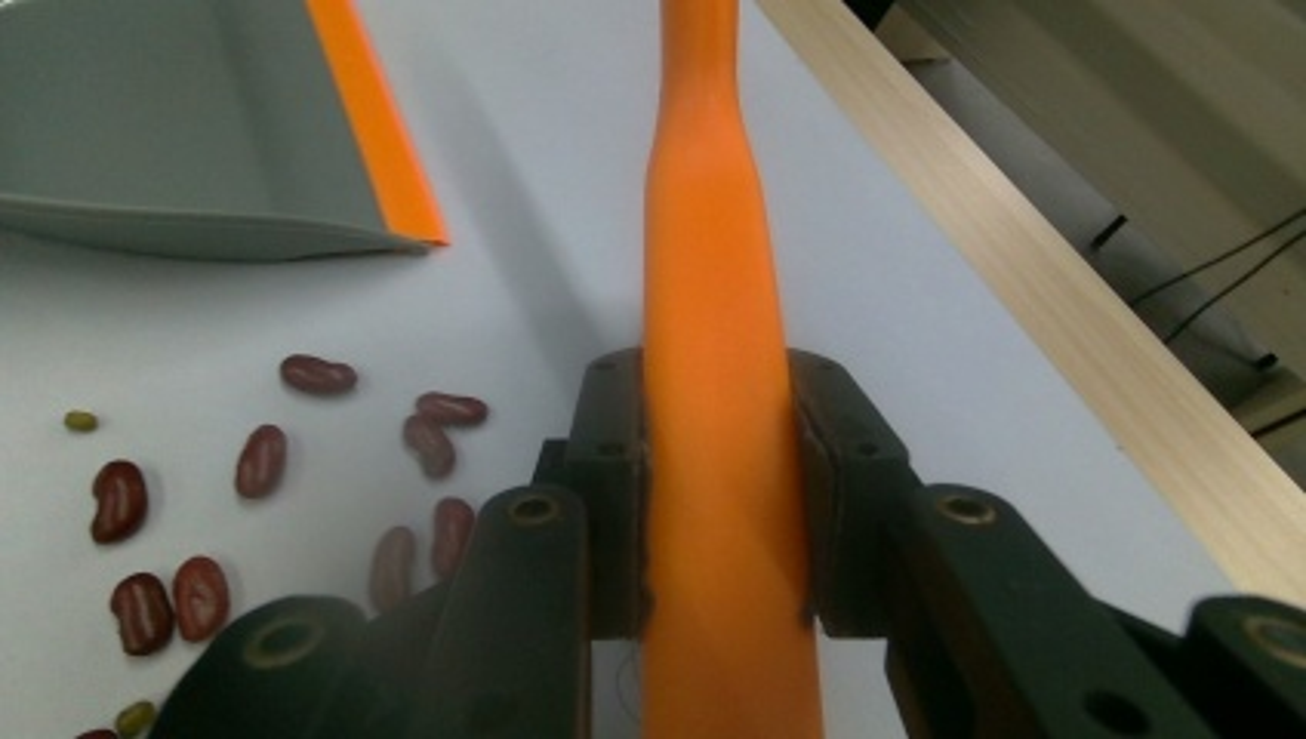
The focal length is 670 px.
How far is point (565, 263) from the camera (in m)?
0.20
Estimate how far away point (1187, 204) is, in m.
1.05
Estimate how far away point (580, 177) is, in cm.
21.7
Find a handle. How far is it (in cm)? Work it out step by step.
Pixel: (709, 309)
Edge pixels: (645, 369), (786, 369)
Span in pixels = 786 - 645 = 141 px
True span: about 1.9 cm
Distance from the camera = focal length * true span / span in pixels = 670 * 1.9 / 141 = 9.0 cm
